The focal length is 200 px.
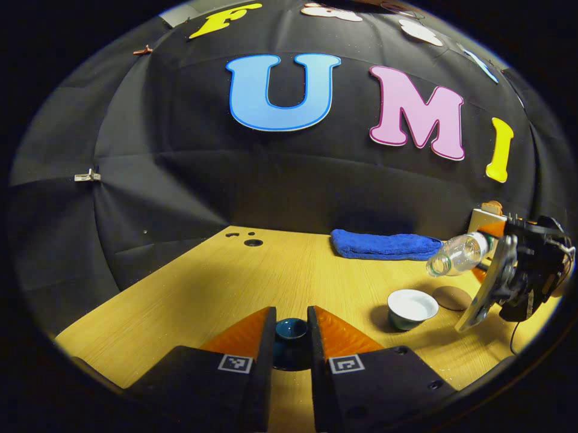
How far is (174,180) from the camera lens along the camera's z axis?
0.557 m

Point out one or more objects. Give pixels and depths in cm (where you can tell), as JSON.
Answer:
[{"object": "folded blue towel", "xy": [386, 245], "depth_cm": 49.5}, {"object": "round coaster", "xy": [454, 297]}, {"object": "teacup", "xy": [411, 308], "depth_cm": 20.0}]

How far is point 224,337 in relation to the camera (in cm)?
8.6

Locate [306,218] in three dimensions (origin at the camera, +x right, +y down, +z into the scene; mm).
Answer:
(57, 8, 605)

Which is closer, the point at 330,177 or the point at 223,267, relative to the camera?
the point at 223,267

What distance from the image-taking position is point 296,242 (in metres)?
0.575

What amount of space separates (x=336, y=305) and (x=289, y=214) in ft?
1.255

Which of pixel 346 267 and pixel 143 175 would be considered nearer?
pixel 346 267

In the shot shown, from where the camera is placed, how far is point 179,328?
18.2 centimetres

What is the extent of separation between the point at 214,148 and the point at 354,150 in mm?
405

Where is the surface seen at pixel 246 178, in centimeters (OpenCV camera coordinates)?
(-12.8, -13.0, 55.8)

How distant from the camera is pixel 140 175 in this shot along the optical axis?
0.493m

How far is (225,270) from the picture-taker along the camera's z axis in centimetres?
37.2

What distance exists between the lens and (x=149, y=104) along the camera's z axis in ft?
1.318

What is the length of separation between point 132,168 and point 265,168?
466mm

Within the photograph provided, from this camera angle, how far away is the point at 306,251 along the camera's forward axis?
0.507 metres

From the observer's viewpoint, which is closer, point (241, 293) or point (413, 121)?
point (241, 293)

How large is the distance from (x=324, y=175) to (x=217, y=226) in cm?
43.3
